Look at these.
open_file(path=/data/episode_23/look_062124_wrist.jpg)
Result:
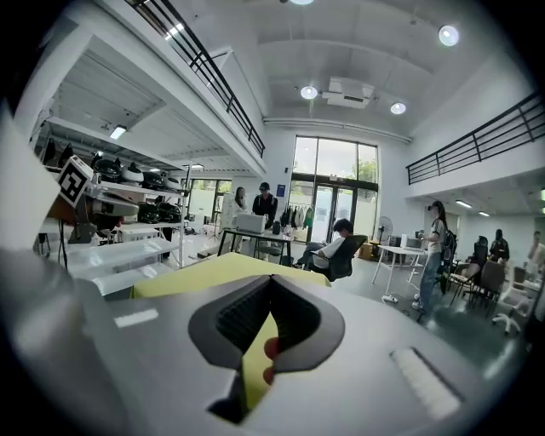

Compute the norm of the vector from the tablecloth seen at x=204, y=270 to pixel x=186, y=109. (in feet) 6.8 feet
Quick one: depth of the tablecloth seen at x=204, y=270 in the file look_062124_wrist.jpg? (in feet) 2.0 feet
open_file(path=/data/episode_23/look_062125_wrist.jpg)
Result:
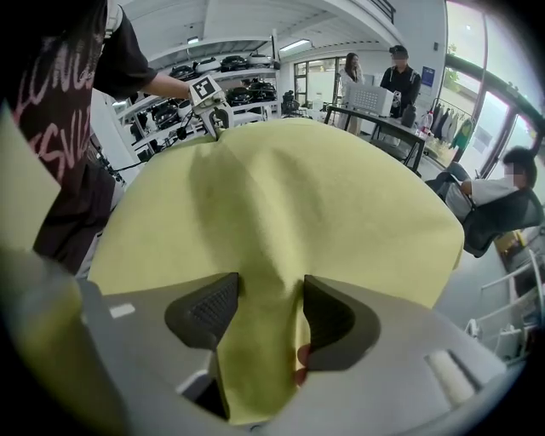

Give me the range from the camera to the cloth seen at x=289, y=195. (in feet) 0.6 feet
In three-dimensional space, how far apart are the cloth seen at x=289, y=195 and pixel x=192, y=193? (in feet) 0.5 feet
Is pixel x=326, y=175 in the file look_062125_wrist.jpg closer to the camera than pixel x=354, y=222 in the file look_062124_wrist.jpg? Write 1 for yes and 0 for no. 1
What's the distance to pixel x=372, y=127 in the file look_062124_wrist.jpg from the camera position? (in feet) 11.7 feet
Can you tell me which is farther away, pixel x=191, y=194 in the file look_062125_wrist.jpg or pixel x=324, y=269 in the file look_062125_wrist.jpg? pixel x=191, y=194 in the file look_062125_wrist.jpg
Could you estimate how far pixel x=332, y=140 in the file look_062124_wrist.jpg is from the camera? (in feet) 14.5 feet
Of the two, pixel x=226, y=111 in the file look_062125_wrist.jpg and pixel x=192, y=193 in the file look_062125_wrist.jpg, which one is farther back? pixel x=226, y=111 in the file look_062125_wrist.jpg
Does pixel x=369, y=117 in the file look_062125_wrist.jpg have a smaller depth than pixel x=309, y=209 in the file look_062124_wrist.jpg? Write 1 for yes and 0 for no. 1
